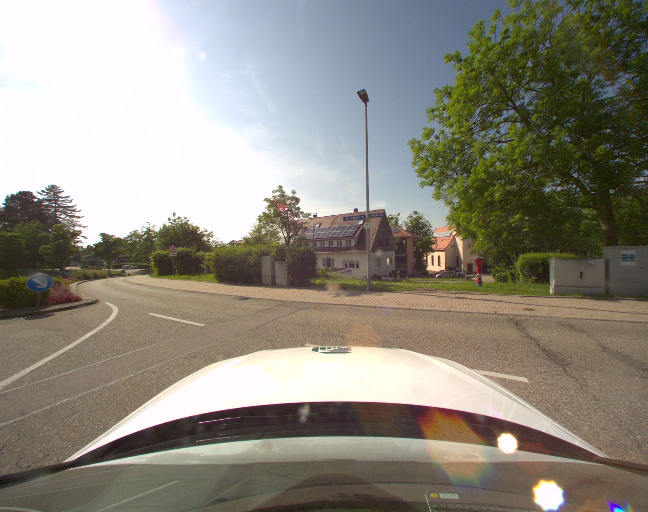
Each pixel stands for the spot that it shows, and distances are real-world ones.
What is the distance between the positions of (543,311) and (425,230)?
259 feet

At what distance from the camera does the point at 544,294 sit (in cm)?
726

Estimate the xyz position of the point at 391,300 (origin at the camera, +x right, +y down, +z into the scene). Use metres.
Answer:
(1.99, 1.43, 7.61)

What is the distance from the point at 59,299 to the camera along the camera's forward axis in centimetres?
914

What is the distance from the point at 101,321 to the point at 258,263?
23.7 feet

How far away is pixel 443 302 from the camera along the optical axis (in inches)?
278

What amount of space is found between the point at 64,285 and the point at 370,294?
1319cm

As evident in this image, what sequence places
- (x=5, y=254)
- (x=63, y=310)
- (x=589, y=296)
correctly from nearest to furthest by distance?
(x=589, y=296) → (x=63, y=310) → (x=5, y=254)

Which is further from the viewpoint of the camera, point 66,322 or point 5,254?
point 5,254

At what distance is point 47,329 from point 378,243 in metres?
33.5

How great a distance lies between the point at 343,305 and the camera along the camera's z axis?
289 inches

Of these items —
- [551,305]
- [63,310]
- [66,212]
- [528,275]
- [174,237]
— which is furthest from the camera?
[66,212]

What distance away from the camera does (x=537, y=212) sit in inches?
299

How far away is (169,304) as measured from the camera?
8.65 meters

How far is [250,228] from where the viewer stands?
2628 centimetres

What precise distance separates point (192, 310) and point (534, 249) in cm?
2134

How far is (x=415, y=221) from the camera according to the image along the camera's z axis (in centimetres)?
7934

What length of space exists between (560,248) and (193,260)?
35841 mm

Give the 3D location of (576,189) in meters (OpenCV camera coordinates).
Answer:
(8.71, -2.24, 8.52)

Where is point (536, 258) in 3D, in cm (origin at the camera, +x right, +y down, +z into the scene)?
(1183, 23, 1382)

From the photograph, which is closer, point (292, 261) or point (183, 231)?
point (292, 261)

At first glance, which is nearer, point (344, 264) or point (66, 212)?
point (344, 264)

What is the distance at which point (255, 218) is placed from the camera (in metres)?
13.8
